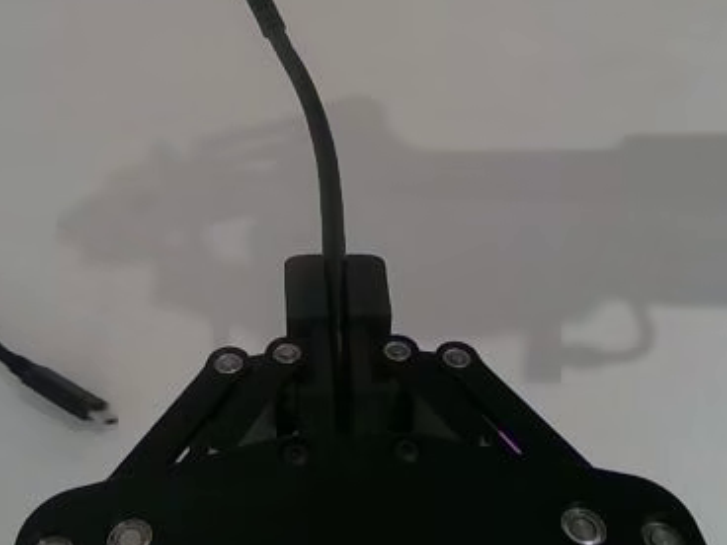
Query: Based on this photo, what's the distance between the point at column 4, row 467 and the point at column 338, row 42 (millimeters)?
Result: 220 millimeters.
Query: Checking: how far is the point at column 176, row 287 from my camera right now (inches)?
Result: 10.8 inches.
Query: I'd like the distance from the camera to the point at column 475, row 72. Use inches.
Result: 13.1 inches.
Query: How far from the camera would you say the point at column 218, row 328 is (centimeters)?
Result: 26.6 centimeters.
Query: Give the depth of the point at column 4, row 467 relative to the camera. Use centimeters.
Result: 24.8 centimeters.
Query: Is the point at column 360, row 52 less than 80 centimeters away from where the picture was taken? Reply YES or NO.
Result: YES.
